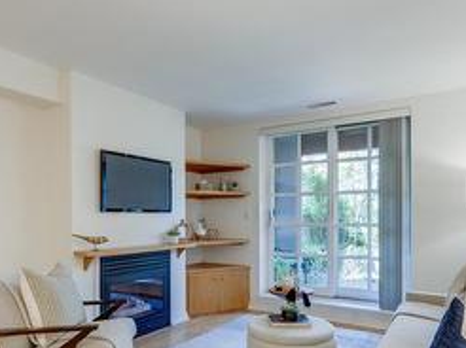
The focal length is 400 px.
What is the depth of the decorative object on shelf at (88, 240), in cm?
338.7
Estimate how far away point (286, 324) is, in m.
2.783
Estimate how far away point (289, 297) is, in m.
2.840
